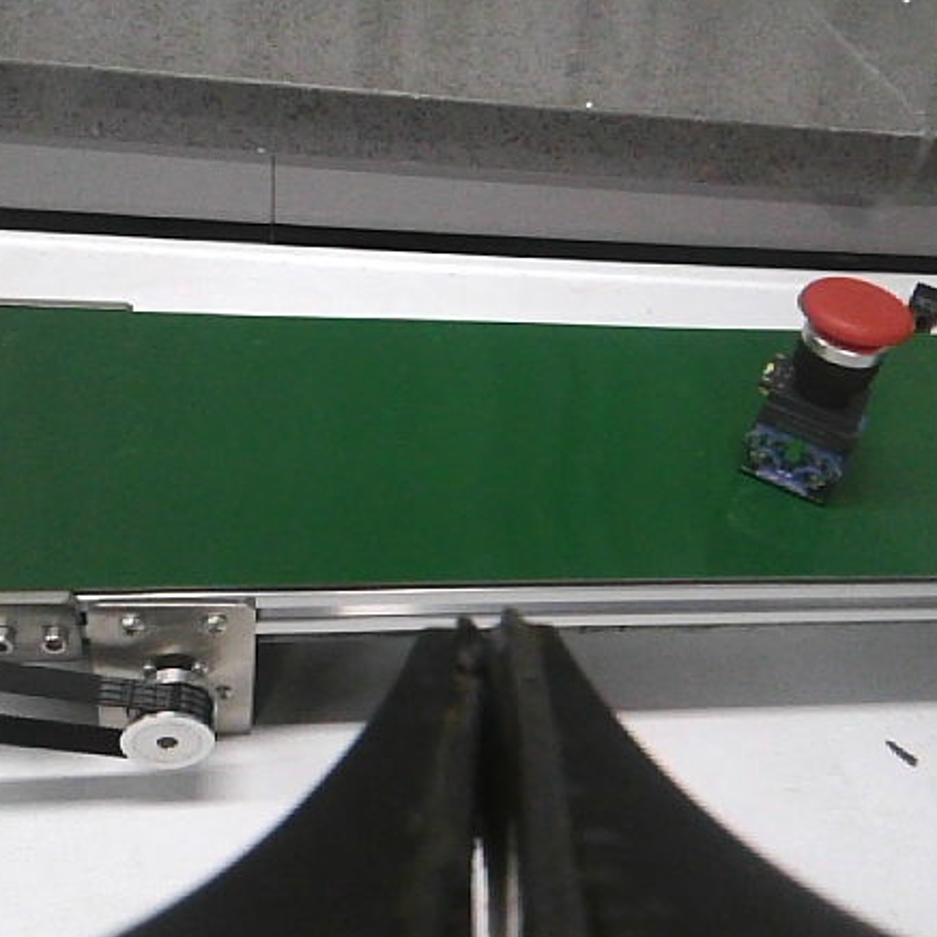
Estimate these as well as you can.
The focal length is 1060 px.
The green conveyor belt lies to the gripper's left.
The separation between the fingertips and the red button measures 30.4 cm.
In the gripper's forward direction, the gap from the tips to the green conveyor belt measures 24.9 cm.
